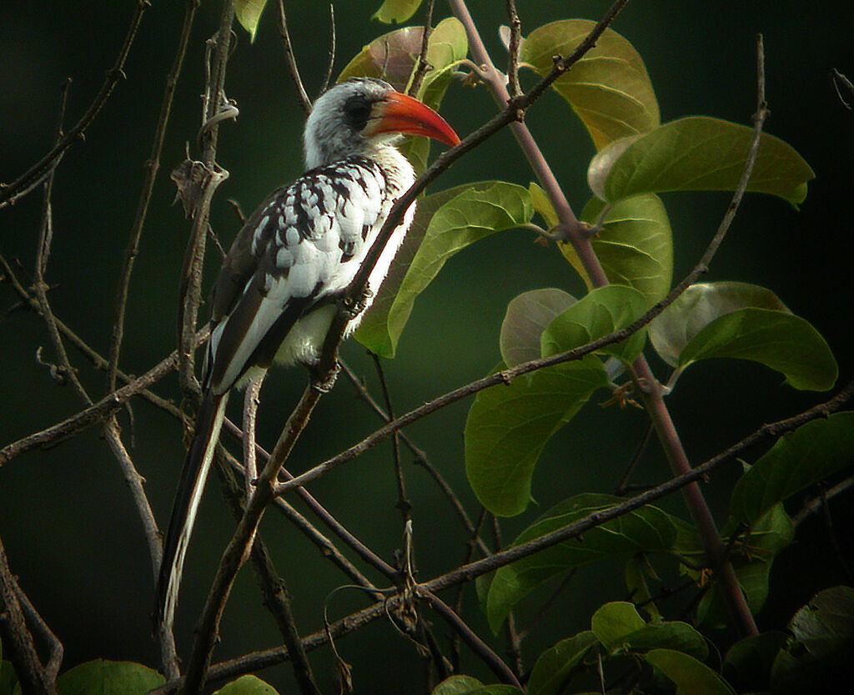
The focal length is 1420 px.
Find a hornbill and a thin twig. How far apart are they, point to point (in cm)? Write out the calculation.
Hornbill: at (297, 267), depth: about 96.2 cm
Thin twig: at (394, 445), depth: about 93.9 cm
Offset across the image: about 13.7 cm
Depth offset = 96.2 - 93.9 = 2.3 cm
Straight-line distance = sqrt(offset across the image^2 + depth offset^2) = sqrt(13.7^2 + 2.3^2) = 13.9 cm
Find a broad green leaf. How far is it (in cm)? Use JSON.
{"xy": [697, 163], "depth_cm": 81.6}
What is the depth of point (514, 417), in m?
0.82
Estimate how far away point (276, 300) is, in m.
0.95
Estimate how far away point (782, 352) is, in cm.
81.5
